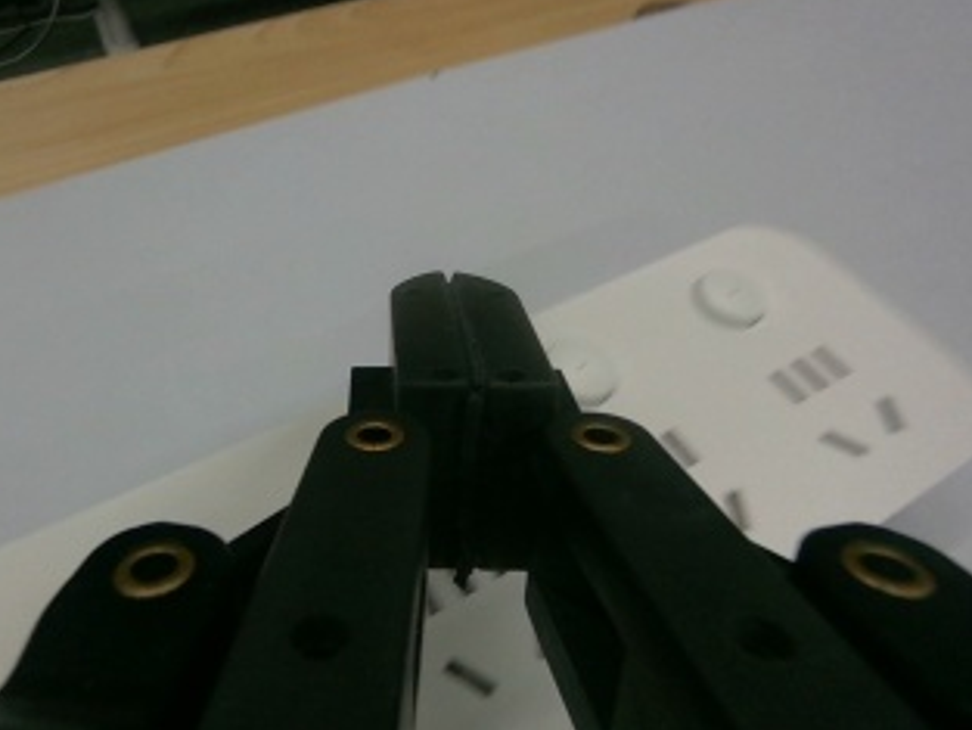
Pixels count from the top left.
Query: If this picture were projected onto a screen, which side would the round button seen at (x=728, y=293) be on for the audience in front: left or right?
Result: Right
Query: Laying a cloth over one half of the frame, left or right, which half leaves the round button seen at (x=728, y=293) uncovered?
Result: Left
